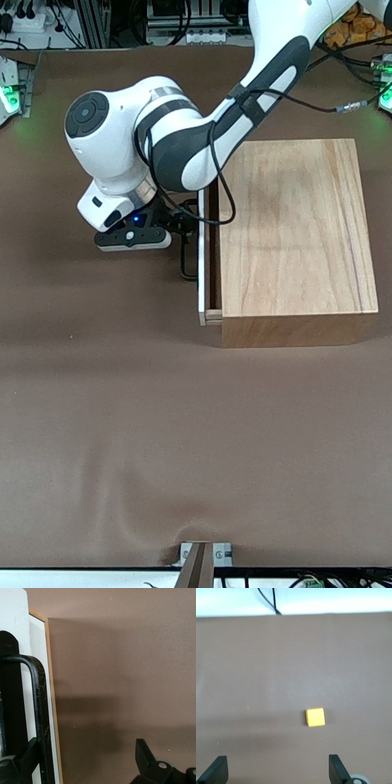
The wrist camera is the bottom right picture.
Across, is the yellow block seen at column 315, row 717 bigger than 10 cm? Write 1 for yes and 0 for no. 0
